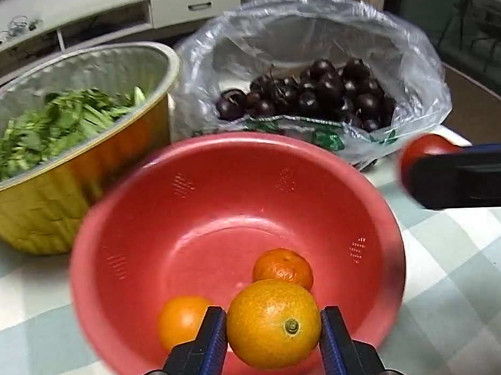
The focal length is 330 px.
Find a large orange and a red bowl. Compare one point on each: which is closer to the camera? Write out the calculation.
Large orange: pixel (275, 318), depth ≈ 10.8 cm
Red bowl: pixel (185, 227), depth ≈ 24.8 cm
Comparison: 10.8 < 24.8
Closer: large orange
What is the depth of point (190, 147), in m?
0.234
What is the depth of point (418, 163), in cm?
10.4
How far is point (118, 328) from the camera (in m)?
0.154
